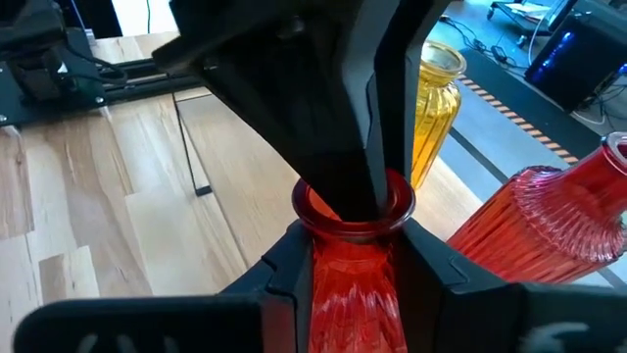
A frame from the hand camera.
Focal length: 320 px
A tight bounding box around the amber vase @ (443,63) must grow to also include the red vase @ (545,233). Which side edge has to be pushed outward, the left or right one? right
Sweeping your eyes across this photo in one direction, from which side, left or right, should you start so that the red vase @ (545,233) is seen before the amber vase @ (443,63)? right
